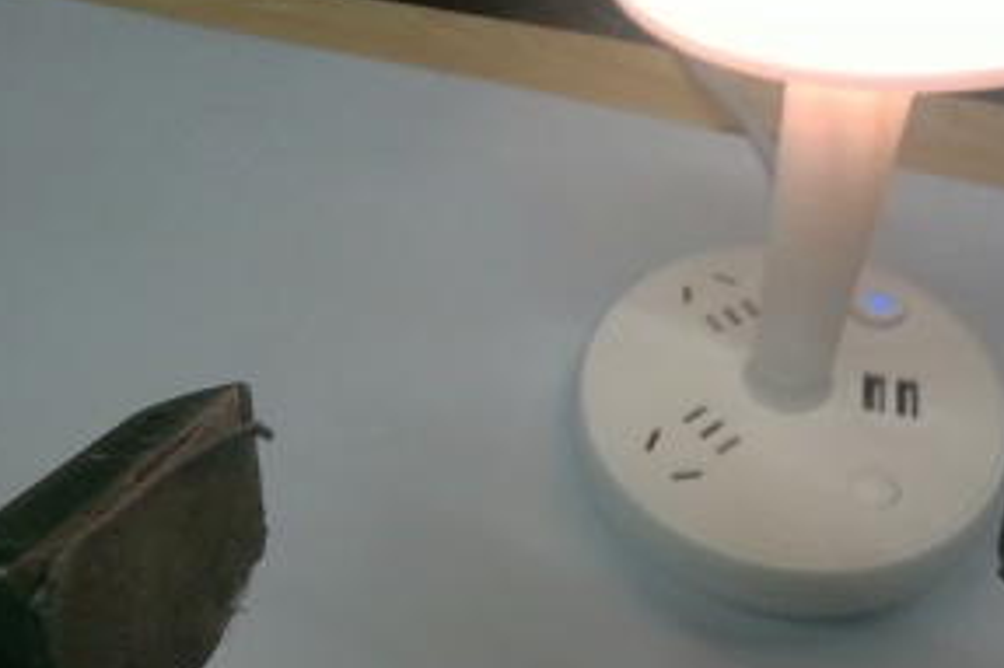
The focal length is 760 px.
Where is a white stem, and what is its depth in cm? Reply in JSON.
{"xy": [844, 120], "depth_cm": 14.2}
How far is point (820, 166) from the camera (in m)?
0.15
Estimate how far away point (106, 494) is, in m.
0.07
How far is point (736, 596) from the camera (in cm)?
19.2
